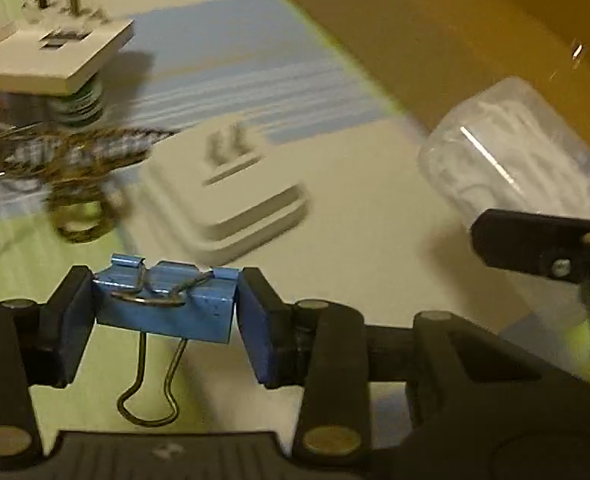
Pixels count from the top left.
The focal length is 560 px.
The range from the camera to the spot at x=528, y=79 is 394 mm.
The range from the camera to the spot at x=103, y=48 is 272 mm.
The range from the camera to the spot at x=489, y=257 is 177 mm.
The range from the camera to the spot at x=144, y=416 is 216 mm.
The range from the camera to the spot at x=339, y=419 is 73 mm.
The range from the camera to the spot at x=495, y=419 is 71 mm.
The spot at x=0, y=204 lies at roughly 255 mm from the camera.
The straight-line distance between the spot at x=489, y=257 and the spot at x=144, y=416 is 143 mm.
